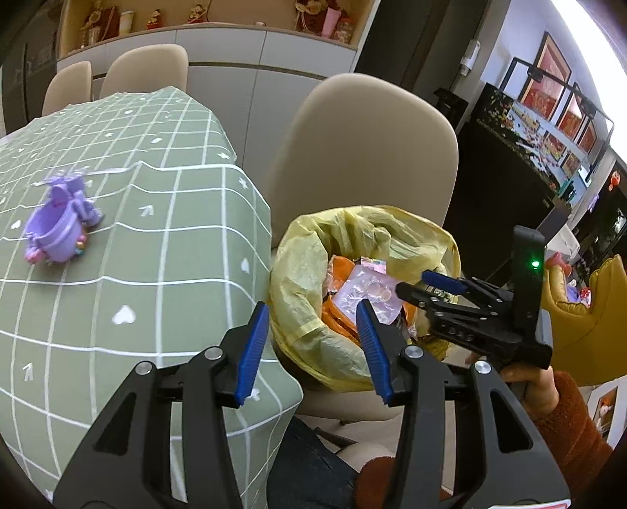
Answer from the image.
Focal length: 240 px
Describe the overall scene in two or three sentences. A dining area has a table covered with a green and white patterned cloth, with beige chairs around it and a small purple toy on top. A bin with a yellow liner holding some rubbish sits beside the table, and black gripper jaws with blue tips reach in from the bottom of the view. Another black gripper device is held by a hand on the right, with framed pictures on the wall behind.
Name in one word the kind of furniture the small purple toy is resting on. Table
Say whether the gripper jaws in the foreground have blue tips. Yes, they do.
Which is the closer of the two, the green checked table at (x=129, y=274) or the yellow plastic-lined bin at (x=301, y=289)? The green checked table is nearer.
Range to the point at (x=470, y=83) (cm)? About 122.2 centimeters from the camera.
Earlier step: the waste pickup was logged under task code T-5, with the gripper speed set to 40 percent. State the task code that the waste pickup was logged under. Task code T-5
